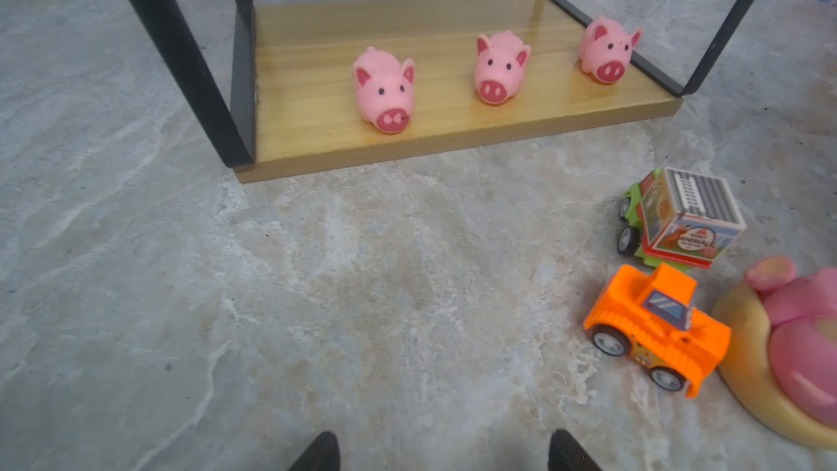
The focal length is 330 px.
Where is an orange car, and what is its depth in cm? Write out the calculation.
Pixel: (645, 318)
Edges: (639, 362), (691, 278)
Size in pixels = sqrt((691 - 639)**2 + (362 - 278)**2) = 99 px
True size ~ 3.4 cm
Distance from the camera = focal length * true size / size in pixels = 330 * 3.4 / 99 = 11.3 cm
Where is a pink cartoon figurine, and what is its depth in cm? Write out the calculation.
Pixel: (606, 48)
Edges: (582, 38), (630, 59)
Size in pixels = sqrt((630 - 582)**2 + (59 - 38)**2) = 52 px
True size ~ 3.6 cm
Distance from the camera = focal length * true size / size in pixels = 330 * 3.6 / 52 = 22.8 cm
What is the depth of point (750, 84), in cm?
27.2
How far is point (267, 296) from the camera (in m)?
0.14
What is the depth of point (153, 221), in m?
0.16
